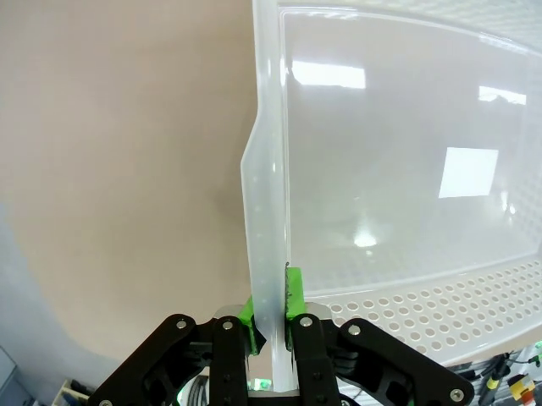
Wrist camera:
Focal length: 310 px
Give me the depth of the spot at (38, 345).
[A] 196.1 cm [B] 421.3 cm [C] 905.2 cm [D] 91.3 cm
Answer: A
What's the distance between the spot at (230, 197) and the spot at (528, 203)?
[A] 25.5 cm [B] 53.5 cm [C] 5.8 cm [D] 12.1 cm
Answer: A
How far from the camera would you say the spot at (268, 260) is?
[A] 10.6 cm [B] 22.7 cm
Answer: A
